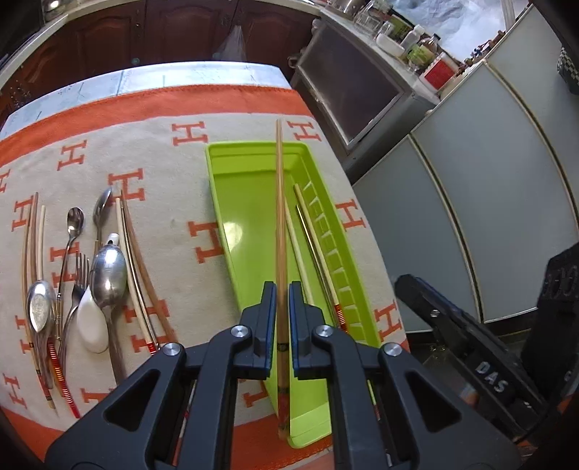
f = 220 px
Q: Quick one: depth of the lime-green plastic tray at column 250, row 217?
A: 0.235 meters.
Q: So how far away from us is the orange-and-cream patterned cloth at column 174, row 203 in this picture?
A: 0.214 meters.
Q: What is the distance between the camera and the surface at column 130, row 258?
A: 0.175 meters.
